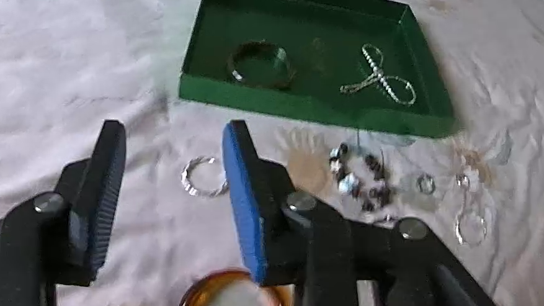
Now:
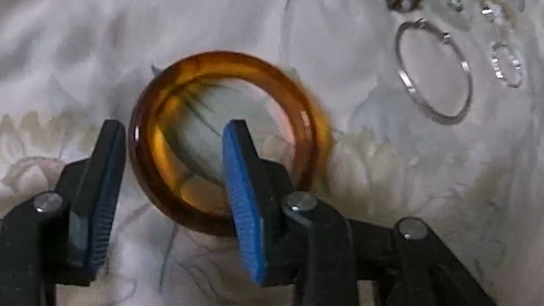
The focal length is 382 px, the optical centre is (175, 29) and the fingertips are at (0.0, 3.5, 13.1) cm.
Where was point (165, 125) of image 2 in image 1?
out of view
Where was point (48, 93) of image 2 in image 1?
[132, 294]
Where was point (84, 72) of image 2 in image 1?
[151, 282]
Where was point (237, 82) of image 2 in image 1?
[243, 283]
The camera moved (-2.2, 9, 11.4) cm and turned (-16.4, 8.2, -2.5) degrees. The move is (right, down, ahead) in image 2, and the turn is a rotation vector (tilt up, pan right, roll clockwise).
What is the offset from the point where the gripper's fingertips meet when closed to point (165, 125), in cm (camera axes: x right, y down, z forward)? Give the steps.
In image 1: out of view, so can't triangulate
Depth ~ 14.7 cm
Right of the camera = (x - centre x) * depth / focal length = (165 - 175) * 14.7 / 382 = -0.4 cm
Down from the camera = (y - centre y) * depth / focal length = (125 - 29) * 14.7 / 382 = 3.7 cm
Offset = (right, down, depth) - fingertips = (-0.4, 3.7, 14.7) - (0.0, 3.5, 13.1) = (-0.4, 0.2, 1.6) cm
Between the fingers? no
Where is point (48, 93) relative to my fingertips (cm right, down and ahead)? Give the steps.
In image 1: (132, 294)
Lens distortion: too large to triangulate
Depth ~ 14.1 cm
Right of the camera ~ -4.9 cm
Down from the camera ~ 2.5 cm
Offset = (right, down, depth) - fingertips = (-4.9, 2.5, 14.1) - (0.0, 3.5, 13.1) = (-4.9, -1.0, 1.0) cm
Between the fingers? maybe
